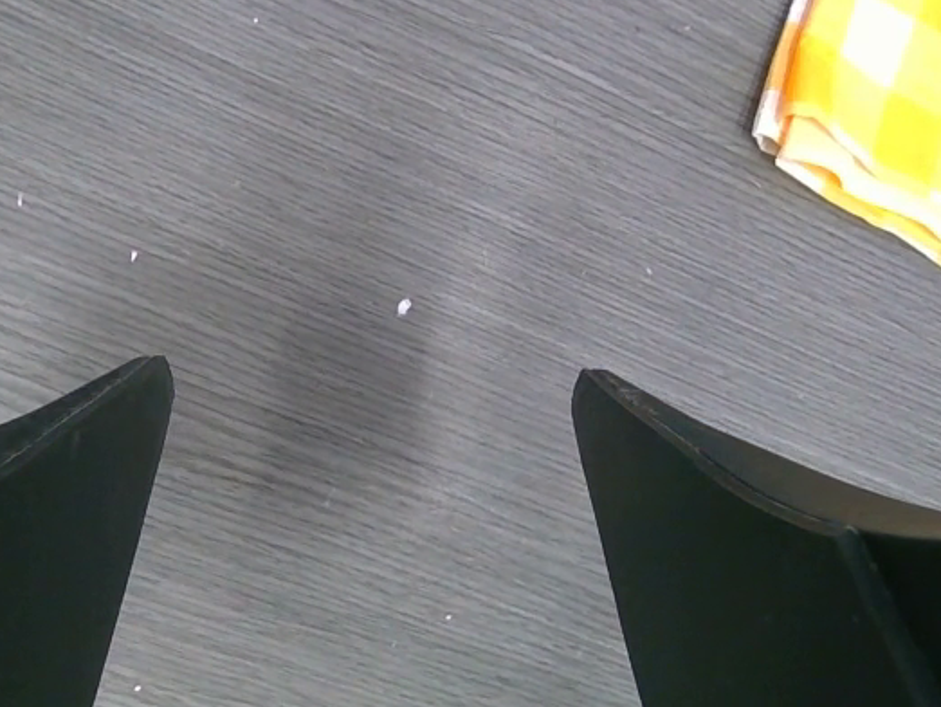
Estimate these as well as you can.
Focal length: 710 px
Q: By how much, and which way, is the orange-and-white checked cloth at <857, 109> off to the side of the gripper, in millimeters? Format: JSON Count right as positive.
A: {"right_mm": 159}
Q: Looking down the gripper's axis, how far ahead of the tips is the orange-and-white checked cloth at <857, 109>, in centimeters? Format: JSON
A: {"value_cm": 11.5}
